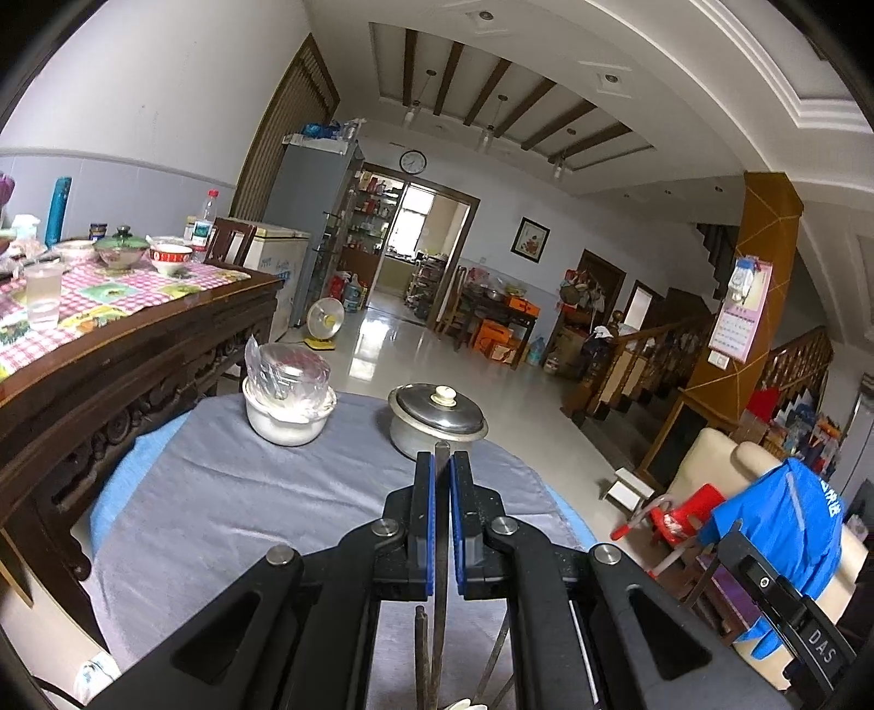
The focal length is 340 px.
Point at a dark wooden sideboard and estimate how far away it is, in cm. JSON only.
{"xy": [150, 368], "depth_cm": 38.9}
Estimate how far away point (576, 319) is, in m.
5.036
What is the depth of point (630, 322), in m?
5.289
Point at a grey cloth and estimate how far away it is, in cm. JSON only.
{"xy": [223, 494], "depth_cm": 39.6}
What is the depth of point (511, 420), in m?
2.701
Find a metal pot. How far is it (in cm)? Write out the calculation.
Pixel: (429, 413)
Opposite edges: (390, 425), (481, 411)
Size in the image = √((481 - 390)² + (425 - 411)²) = 92 px
Actual size ≈ 19.5 cm
Depth = focal length × actual size / size in the image = 340 × 19.5 / 92 = 72.1 cm
